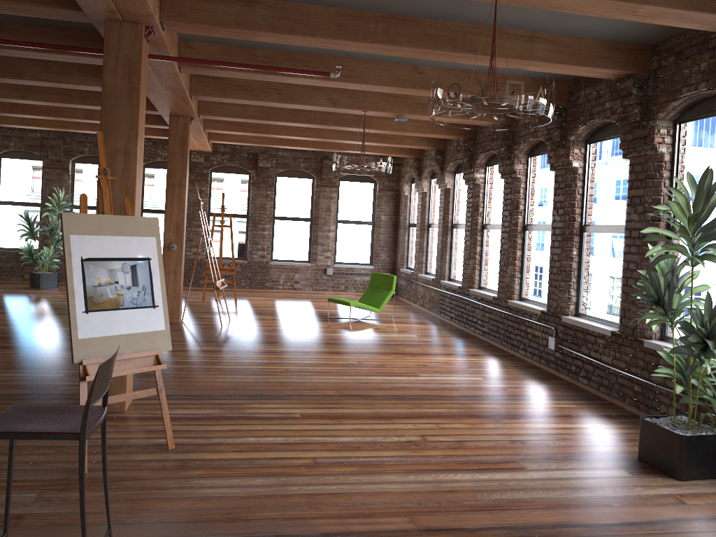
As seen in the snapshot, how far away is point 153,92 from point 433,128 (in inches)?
172

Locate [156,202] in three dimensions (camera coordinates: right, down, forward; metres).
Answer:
(-4.53, -0.84, 13.96)

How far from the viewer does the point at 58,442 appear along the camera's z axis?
4217mm

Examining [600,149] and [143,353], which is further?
[600,149]

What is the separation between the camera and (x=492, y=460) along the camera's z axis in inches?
170

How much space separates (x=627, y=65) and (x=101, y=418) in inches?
206

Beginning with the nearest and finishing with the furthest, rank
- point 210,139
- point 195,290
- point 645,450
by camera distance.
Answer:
1. point 645,450
2. point 210,139
3. point 195,290

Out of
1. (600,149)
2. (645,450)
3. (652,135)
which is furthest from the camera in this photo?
(600,149)

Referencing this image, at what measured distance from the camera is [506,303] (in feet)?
28.2

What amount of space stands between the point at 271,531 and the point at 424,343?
5.70m

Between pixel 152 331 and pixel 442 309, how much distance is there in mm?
7649

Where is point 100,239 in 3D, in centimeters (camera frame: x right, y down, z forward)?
(-170, 0, 409)

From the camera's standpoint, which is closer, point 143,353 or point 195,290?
point 143,353

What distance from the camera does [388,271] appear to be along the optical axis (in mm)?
14815

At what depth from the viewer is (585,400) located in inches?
239

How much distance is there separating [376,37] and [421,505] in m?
3.64

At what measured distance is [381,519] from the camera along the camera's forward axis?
11.0ft

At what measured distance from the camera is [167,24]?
16.4 feet

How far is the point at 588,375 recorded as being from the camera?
6.52 meters

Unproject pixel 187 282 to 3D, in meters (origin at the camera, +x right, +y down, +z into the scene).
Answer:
(-3.85, 0.97, 13.95)

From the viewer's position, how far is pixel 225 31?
5.11 m

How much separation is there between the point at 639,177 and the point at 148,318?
4.53m

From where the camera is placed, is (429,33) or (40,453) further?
(429,33)
